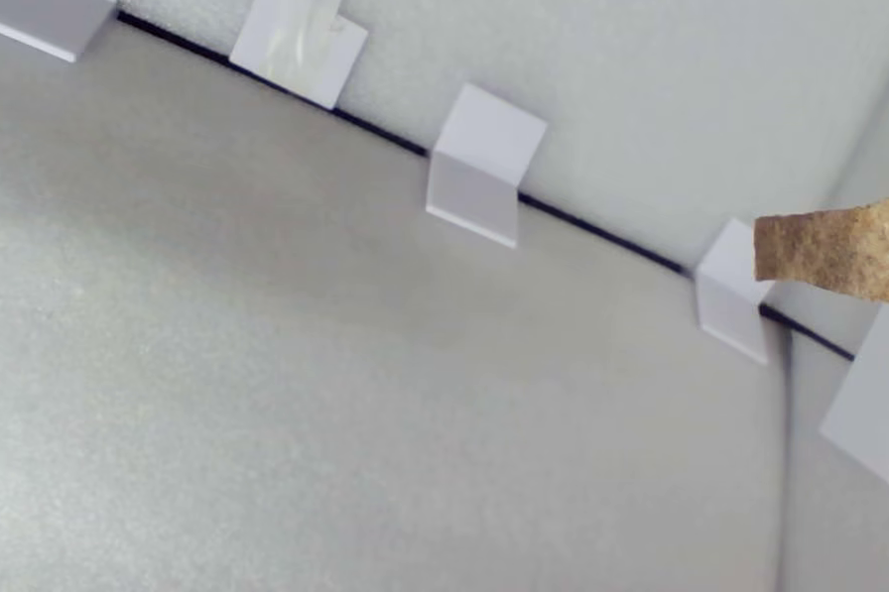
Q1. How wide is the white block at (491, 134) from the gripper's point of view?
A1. 2.8 inches

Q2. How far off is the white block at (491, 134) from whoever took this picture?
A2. 21.9 inches

